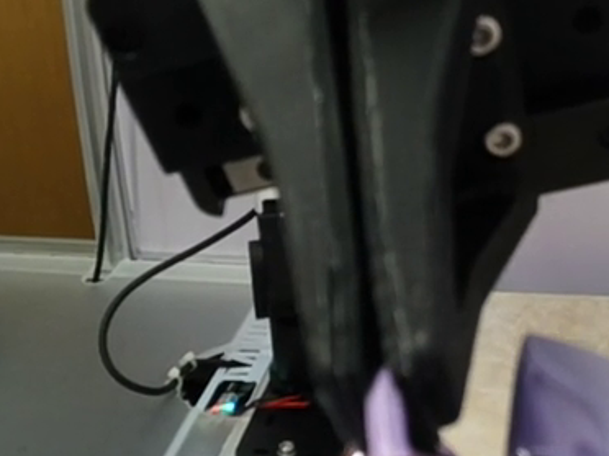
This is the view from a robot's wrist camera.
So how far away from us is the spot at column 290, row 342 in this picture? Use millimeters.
The spot at column 290, row 342 sits about 563 millimeters away.
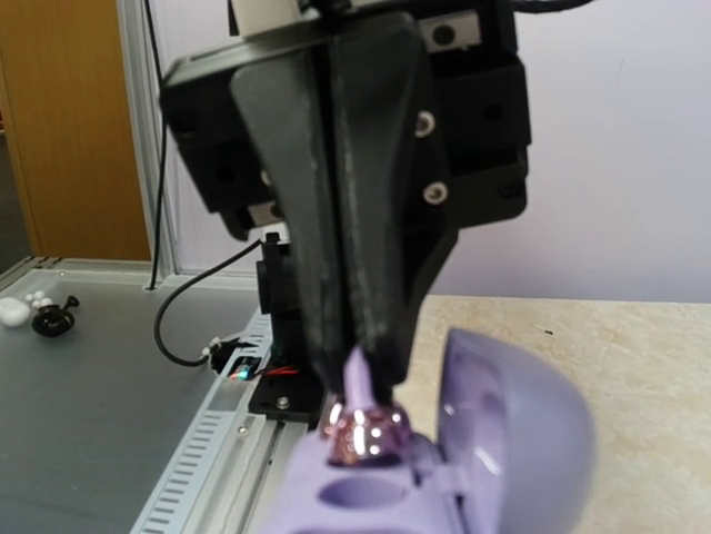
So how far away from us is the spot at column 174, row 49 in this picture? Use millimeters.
The spot at column 174, row 49 sits about 705 millimeters away.
